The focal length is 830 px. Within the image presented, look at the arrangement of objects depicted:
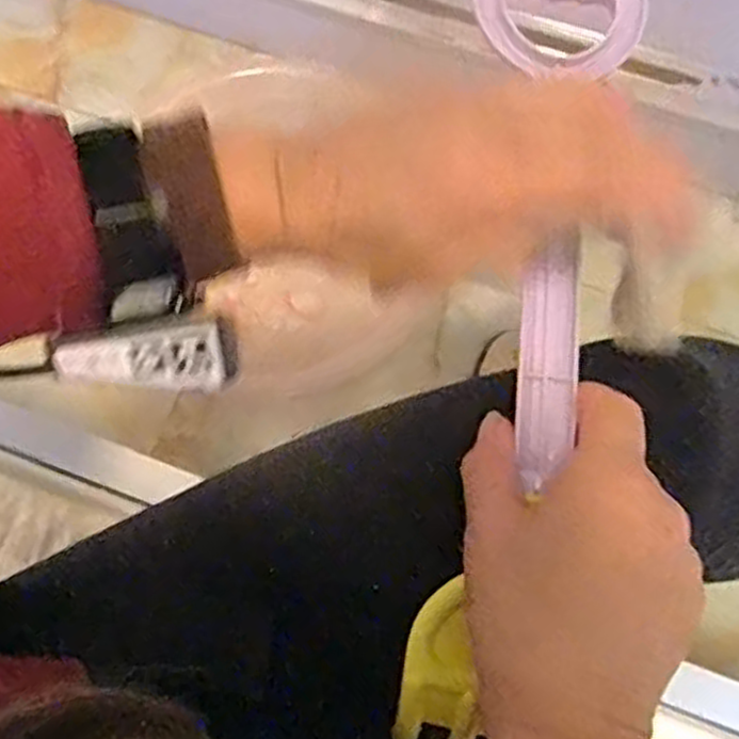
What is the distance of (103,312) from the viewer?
1.029 ft

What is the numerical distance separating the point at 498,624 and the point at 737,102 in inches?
32.70

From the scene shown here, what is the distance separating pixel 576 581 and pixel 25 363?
0.22 metres

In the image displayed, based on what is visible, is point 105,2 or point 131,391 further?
point 105,2

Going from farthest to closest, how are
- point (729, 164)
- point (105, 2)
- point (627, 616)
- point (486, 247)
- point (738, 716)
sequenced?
point (105, 2) > point (729, 164) > point (738, 716) > point (486, 247) > point (627, 616)

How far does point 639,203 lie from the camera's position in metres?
0.97

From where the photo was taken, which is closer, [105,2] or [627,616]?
[627,616]

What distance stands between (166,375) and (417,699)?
149mm

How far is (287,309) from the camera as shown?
94.9 cm

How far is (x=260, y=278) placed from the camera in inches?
37.50

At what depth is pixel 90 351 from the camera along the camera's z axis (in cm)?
31.1

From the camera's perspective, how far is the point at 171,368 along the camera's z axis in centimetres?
31.6

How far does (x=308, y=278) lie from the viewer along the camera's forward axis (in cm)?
97.9

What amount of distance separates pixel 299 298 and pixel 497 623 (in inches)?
29.93

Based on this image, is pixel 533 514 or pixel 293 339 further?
pixel 293 339

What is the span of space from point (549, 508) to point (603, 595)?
31mm

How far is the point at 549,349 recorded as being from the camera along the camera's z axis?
31.5cm

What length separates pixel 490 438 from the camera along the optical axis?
306 millimetres

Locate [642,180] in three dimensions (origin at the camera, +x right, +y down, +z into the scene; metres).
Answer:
(0.313, -0.217, 0.958)

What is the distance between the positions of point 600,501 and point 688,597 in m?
0.04

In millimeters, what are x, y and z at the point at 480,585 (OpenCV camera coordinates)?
(35, 69, 265)

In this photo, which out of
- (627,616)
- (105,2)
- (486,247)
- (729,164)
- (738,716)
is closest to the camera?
(627,616)

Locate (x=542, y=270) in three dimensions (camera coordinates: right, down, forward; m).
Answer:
(0.067, -0.038, 0.321)
